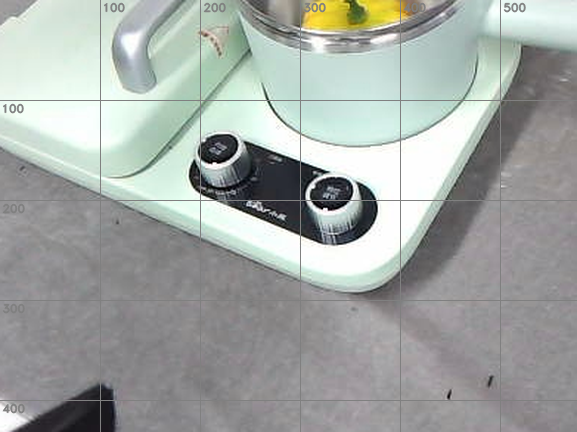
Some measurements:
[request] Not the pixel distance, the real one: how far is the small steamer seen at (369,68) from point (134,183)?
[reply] Approximately 180 mm.
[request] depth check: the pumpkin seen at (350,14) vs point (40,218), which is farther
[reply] Point (40,218).
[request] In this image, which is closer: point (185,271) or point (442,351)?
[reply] Point (442,351).
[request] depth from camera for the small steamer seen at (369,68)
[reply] Approximately 387 mm.
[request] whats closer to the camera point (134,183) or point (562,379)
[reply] Point (562,379).
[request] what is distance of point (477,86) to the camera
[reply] Approximately 453 mm.
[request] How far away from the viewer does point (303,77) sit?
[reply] Approximately 411 mm.
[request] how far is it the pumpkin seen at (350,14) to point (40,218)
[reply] Approximately 285 mm.
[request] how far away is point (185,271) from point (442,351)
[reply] Approximately 190 mm.
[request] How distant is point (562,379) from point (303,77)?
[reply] Approximately 240 mm.
